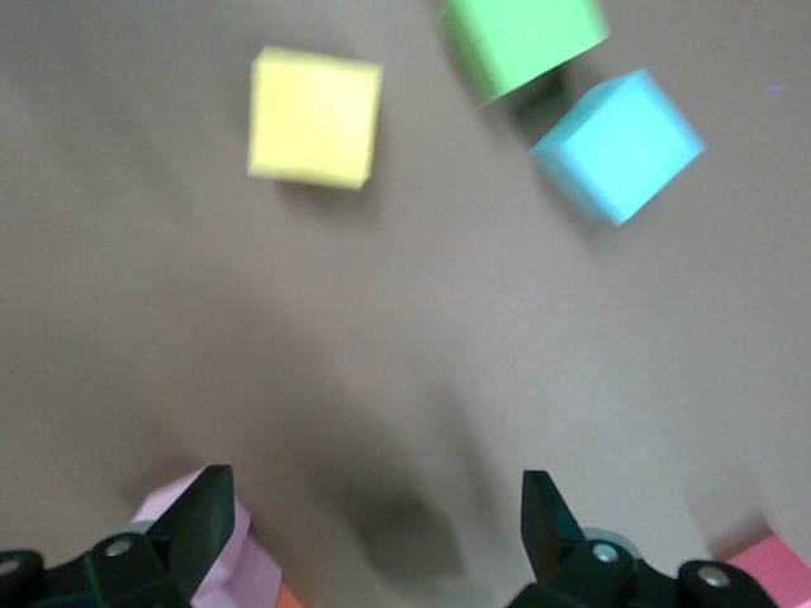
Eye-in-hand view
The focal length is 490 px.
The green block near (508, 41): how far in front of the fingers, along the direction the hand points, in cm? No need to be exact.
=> 11 cm
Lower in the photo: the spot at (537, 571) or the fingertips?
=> the spot at (537, 571)
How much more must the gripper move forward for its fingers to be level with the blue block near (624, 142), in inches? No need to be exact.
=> 5 in
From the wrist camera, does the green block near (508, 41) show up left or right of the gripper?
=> right
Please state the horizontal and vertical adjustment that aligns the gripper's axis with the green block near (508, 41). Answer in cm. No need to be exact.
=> right 6 cm, up 19 cm
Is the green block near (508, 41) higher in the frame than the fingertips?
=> yes
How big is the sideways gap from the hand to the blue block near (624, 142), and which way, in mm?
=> right 132 mm
